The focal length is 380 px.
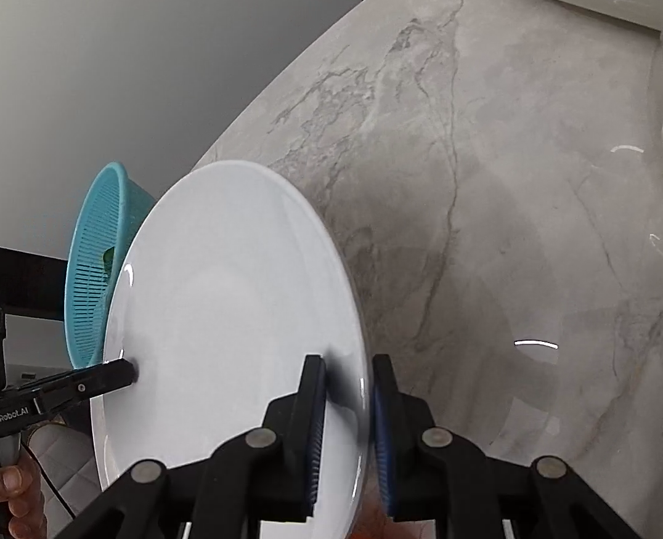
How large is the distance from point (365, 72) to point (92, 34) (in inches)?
25.62

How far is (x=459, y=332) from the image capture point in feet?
0.630

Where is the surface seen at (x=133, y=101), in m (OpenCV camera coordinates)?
(-0.452, -0.378, 0.712)

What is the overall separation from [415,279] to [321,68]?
0.708ft

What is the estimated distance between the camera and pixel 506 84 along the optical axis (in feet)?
0.634

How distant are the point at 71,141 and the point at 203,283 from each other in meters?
0.827

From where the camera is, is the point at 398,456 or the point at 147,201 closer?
the point at 398,456

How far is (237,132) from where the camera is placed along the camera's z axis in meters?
0.374

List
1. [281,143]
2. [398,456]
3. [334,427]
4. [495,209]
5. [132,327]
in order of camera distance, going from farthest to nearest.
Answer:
[281,143] → [132,327] → [495,209] → [334,427] → [398,456]

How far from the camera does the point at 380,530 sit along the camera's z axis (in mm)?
196

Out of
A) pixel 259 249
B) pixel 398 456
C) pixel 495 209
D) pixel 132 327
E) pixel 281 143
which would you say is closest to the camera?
pixel 398 456

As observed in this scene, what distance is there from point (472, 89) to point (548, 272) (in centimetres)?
12.5

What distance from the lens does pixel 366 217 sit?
245mm

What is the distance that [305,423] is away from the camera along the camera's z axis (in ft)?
0.279

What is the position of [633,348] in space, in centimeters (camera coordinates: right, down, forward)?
(13.9, 3.7, 13.1)

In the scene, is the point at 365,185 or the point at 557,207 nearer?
the point at 557,207

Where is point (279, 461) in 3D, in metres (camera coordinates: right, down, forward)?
(-0.012, 0.042, 0.075)

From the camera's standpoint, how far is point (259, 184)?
5.96 inches

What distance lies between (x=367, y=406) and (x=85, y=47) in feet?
2.745

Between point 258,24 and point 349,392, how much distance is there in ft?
2.627

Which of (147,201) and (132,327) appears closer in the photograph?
(132,327)

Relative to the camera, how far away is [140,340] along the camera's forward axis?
232 mm

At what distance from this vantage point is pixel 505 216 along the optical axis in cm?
18.5
